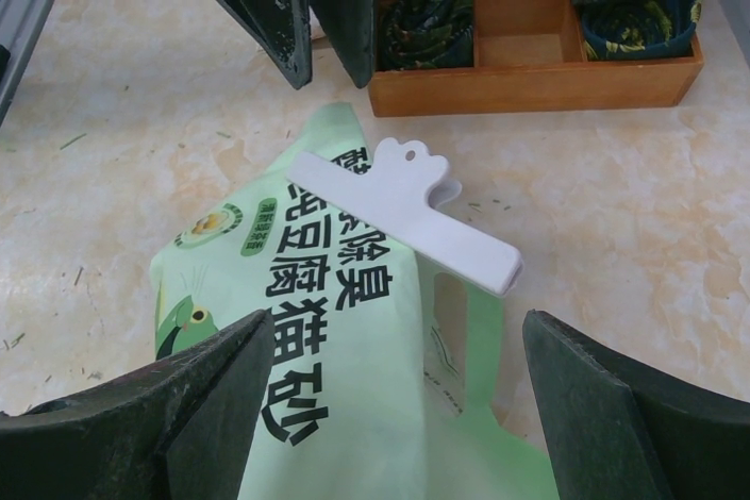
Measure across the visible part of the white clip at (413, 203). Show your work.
True span ≈ 4.4 cm
Opposite edges: (394, 238), (440, 157)
Span in pixels = sqrt((440 - 394)^2 + (238 - 157)^2) = 93 px
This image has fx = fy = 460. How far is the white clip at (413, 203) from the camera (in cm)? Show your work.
Depth = focal length * true span / span in pixels = 460 * 4.4 / 93 = 21.8 cm
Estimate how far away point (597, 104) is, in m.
0.39
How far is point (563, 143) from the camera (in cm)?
38.4
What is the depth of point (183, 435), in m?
0.09
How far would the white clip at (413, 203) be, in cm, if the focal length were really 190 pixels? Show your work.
Depth = focal length * true span / span in pixels = 190 * 4.4 / 93 = 9.0 cm
